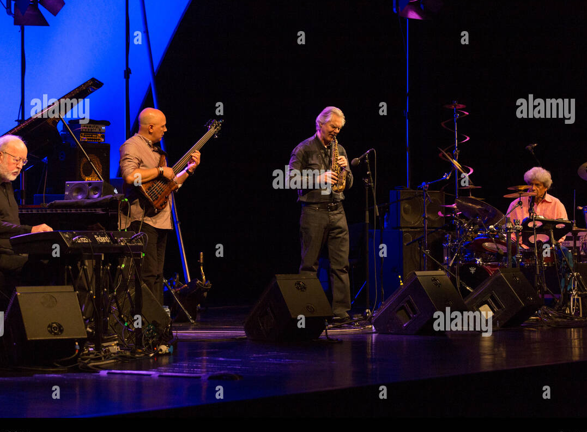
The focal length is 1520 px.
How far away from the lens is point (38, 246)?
7.99 m

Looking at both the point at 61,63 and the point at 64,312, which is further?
the point at 61,63

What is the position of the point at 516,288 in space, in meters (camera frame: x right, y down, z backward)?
(1.66, 0.54, -11.32)

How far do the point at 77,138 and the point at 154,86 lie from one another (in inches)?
139

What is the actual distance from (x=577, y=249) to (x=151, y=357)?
6506 millimetres

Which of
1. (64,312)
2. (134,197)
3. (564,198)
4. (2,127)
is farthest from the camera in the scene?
(564,198)

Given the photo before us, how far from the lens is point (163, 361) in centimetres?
812

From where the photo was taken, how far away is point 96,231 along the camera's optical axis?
829 cm

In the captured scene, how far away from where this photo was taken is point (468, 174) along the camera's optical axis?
14.8 meters

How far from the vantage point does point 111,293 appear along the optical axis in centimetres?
897

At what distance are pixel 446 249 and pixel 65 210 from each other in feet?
14.6

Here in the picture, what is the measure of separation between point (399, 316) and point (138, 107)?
6.23m

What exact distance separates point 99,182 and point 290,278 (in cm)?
203

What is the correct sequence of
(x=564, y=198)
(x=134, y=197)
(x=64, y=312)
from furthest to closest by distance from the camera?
(x=564, y=198), (x=134, y=197), (x=64, y=312)

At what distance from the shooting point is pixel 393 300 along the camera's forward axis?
11.0 metres

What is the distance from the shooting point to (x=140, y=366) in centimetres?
774

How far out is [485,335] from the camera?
34.6 ft

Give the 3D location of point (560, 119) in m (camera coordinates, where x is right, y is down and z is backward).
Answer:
(3.03, -1.10, -17.26)

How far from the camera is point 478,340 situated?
32.6 ft

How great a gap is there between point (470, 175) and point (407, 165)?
41.1 inches

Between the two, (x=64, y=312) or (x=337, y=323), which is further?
(x=337, y=323)

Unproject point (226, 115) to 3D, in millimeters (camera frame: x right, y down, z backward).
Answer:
(-723, -1079, -16435)
